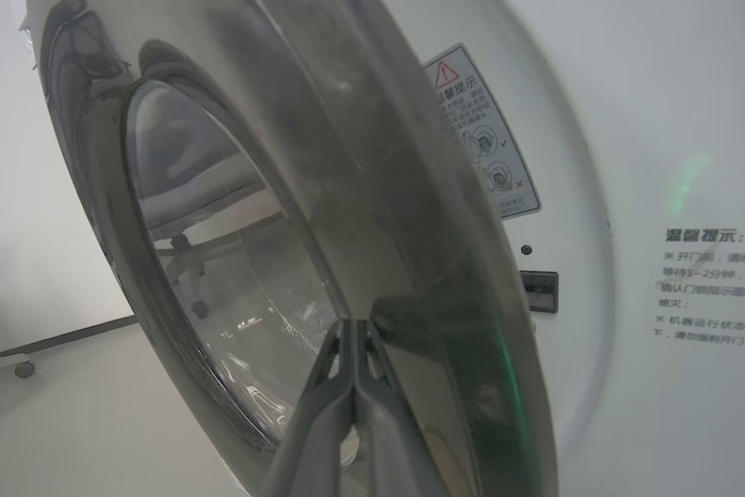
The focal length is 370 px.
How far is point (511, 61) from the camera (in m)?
0.15
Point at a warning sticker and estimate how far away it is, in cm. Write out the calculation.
Position in the image: (481, 134)
Opposite edges: (441, 53), (528, 214)
Apparent span = √((528 − 441)² + (214 − 53)²) = 183 px
True span ≈ 8.4 cm
Depth = focal length × true span / apparent span = 370 × 8.4 / 183 = 17.0 cm
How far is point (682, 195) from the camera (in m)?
0.12
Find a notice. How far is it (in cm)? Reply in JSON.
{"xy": [704, 235], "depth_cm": 12.7}
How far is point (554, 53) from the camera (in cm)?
13.0
